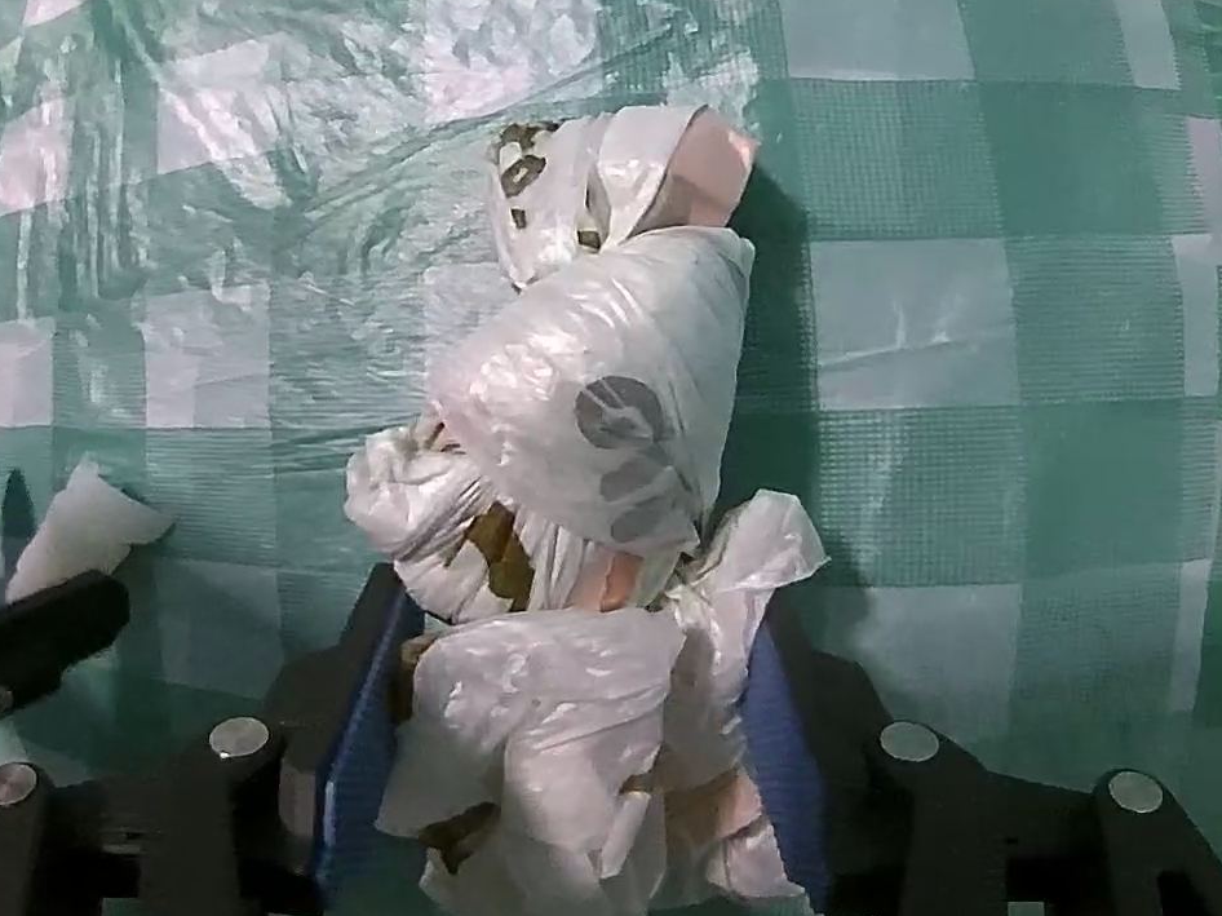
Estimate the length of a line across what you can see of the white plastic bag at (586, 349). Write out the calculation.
True span ≈ 3.6 cm
Endpoints: (560, 524), (601, 253)
Span in pixels = √((601 − 560)² + (524 − 253)²) = 274 px
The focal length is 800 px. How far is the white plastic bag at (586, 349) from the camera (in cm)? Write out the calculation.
Depth = focal length × true span / span in pixels = 800 × 3.6 / 274 = 10.5 cm
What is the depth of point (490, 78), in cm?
14.7
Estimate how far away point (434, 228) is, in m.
0.15
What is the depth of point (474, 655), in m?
0.10
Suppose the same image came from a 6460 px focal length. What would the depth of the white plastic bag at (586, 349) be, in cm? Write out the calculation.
Depth = focal length × true span / span in pixels = 6460 × 3.6 / 274 = 84.9 cm
